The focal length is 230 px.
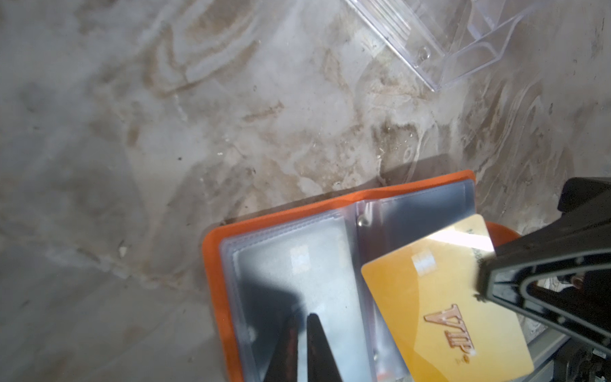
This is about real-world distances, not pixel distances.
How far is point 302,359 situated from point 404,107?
13.0cm

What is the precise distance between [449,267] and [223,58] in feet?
0.41

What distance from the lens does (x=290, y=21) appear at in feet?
0.33

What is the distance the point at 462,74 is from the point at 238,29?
0.461ft

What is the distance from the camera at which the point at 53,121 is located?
69 mm

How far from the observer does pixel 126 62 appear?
0.08 meters

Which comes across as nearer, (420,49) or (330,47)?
(330,47)

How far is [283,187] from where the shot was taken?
102mm

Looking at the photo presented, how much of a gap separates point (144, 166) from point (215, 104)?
3.3 centimetres

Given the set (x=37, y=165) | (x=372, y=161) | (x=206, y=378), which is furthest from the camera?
(x=372, y=161)

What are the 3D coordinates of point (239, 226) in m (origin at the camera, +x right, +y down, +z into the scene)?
(-0.027, 0.014, 0.092)

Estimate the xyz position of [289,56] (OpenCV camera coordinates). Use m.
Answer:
(-0.007, -0.054, 0.100)

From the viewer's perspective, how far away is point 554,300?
101 mm

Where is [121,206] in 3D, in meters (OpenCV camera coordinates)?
(-0.063, 0.005, 0.077)

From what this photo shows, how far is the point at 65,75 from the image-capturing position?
0.229ft

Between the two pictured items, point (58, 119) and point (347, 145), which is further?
point (347, 145)

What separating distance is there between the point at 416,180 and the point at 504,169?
0.10 metres

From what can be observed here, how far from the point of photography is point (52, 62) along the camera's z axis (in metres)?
0.07

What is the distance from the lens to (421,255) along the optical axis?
0.10 m

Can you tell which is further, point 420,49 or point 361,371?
point 420,49

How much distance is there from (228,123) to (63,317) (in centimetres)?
8.2

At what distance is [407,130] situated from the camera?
0.436 ft

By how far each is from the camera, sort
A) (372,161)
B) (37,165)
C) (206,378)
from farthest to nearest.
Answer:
(372,161)
(206,378)
(37,165)
